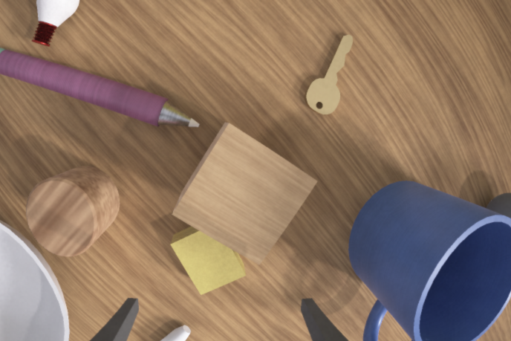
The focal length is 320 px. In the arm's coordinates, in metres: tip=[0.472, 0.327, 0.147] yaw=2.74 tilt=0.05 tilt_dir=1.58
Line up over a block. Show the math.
Block: pixel (206, 260)
Spot straight below the gripper: (217, 250)
Offset right in the picture: about -0.006 m
Offset up in the picture: about -0.006 m
Picture right, in the arm's axes = (cos(yaw), sin(yaw)) = (cos(2.74), sin(2.74)) = (-0.920, 0.391)
Picture up, in the arm's axes = (-sin(yaw), cos(yaw)) = (-0.391, -0.920)
Move = offset right * picture right + offset up * picture up = -0.006 * (-0.920, 0.391) + (-0.006) * (-0.391, -0.920) = (0.008, 0.003) m
New position = tip + move = (0.472, 0.327) + (0.008, 0.003) = (0.480, 0.330) m
Distance to move = sqrt(0.008^2 + 0.003^2) = 0.009 m
Lined up already (within 0.02 m)? 0.009 < 0.02, so yes
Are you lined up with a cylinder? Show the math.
Cylinder: pixel (72, 209)
Spot straight below the gripper: (217, 250)
Offset right in the picture: about -0.067 m
Offset up in the picture: about 0.029 m
Picture right, in the arm's axes = (cos(yaw), sin(yaw)) = (cos(2.74), sin(2.74)) = (-0.920, 0.391)
Picture up, in the arm's axes = (-sin(yaw), cos(yaw)) = (-0.391, -0.920)
Move = offset right * picture right + offset up * picture up = -0.067 * (-0.920, 0.391) + 0.029 * (-0.391, -0.920) = (0.050, -0.053) m
New position = tip + move = (0.472, 0.327) + (0.050, -0.053) = (0.522, 0.274) m
Distance to move = sqrt(0.050^2 + (-0.053)^2) = 0.073 m
Lined up (within 0.02 m)? 0.073 >= 0.02, so no
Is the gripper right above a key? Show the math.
Key: pixel (327, 84)
Spot straight below the gripper: (217, 250)
Offset right in the picture: about 0.060 m
Offset up in the picture: about 0.089 m
Picture right, in the arm's axes = (cos(yaw), sin(yaw)) = (cos(2.74), sin(2.74)) = (-0.920, 0.391)
Picture up, in the arm's axes = (-sin(yaw), cos(yaw)) = (-0.391, -0.920)
Move = offset right * picture right + offset up * picture up = 0.060 * (-0.920, 0.391) + 0.089 * (-0.391, -0.920) = (-0.090, -0.058) m
New position = tip + move = (0.472, 0.327) + (-0.090, -0.058) = (0.382, 0.269) m
Distance to move = sqrt((-0.090)^2 + (-0.058)^2) = 0.107 m
Lined up (within 0.02 m)? 0.107 >= 0.02, so no
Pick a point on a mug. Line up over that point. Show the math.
Mug: pixel (414, 254)
Spot straight below the gripper: (217, 250)
Offset right in the picture: about 0.086 m
Offset up in the picture: about 0.014 m
Picture right, in the arm's axes = (cos(yaw), sin(yaw)) = (cos(2.74), sin(2.74)) = (-0.920, 0.391)
Picture up, in the arm's axes = (-sin(yaw), cos(yaw)) = (-0.391, -0.920)
Move = offset right * picture right + offset up * picture up = 0.086 * (-0.920, 0.391) + 0.014 * (-0.391, -0.920) = (-0.085, 0.021) m
New position = tip + move = (0.472, 0.327) + (-0.085, 0.021) = (0.387, 0.348) m
Distance to move = sqrt((-0.085)^2 + 0.021^2) = 0.088 m
Lined up already (within 0.02 m)? 0.088 >= 0.02, so no
